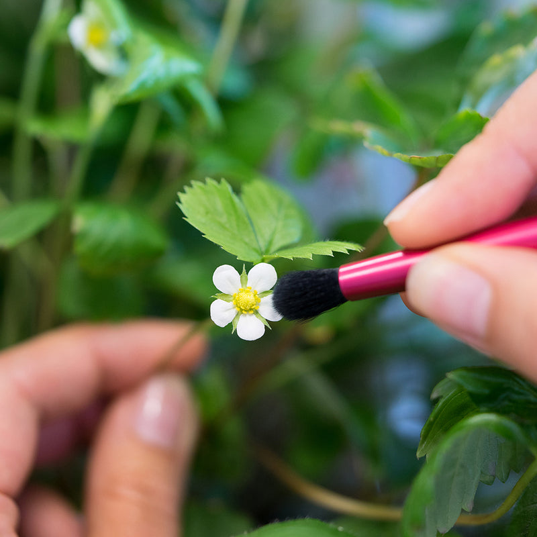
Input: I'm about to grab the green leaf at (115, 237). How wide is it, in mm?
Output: 14 mm
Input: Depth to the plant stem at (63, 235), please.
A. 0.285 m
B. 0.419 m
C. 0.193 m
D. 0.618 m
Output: C.
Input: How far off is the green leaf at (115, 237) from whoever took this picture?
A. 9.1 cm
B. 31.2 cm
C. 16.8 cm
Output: C.
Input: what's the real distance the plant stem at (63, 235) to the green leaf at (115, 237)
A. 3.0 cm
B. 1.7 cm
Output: A.
